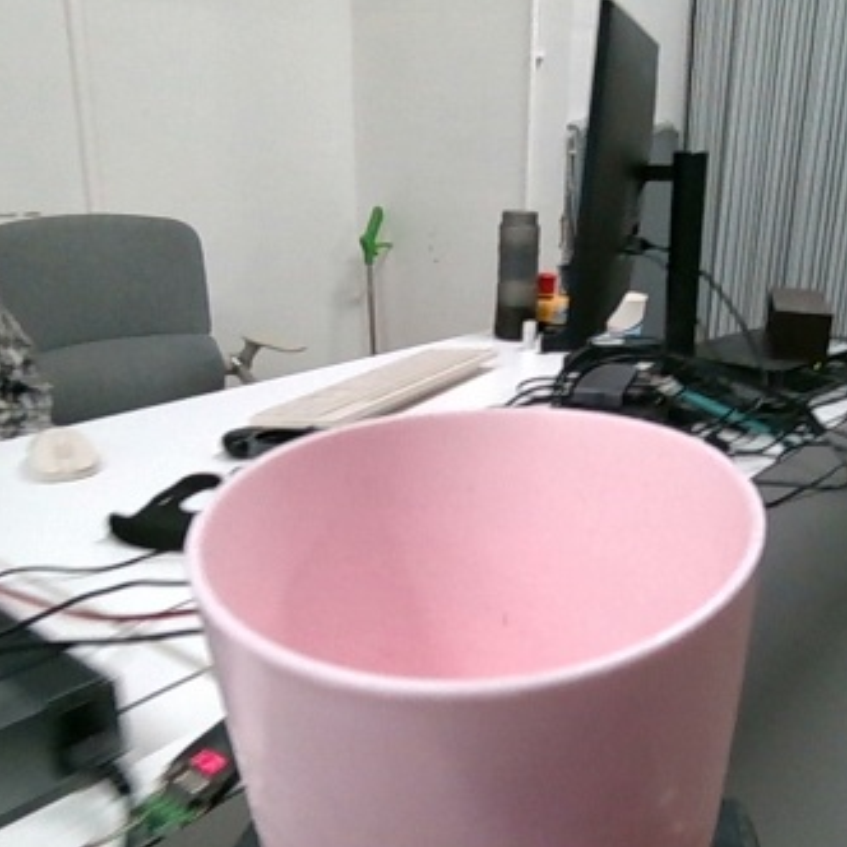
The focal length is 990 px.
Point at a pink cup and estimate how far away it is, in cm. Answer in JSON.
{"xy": [475, 616], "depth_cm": 16.0}
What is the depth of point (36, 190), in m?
2.033
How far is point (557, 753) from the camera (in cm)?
9.3
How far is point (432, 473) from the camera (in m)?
0.150
